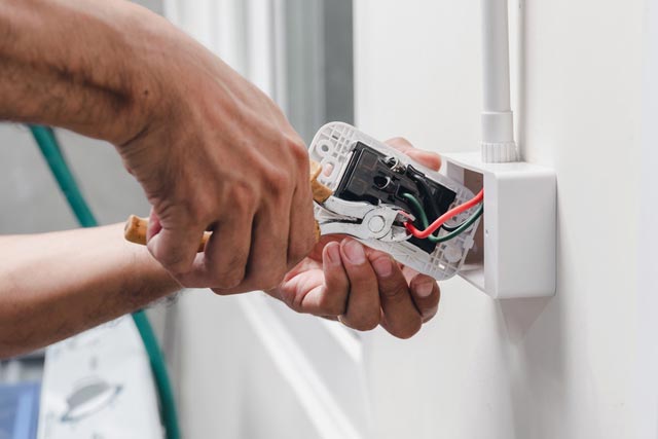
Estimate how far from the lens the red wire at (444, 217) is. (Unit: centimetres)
71.7 cm.
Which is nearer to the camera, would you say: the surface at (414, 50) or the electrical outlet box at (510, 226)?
The electrical outlet box at (510, 226).
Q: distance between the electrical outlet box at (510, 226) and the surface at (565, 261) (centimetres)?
3.3 cm.
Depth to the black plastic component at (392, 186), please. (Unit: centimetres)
72.5 cm.
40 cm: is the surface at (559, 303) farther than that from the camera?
Yes.
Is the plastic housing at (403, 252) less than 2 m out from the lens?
Yes.
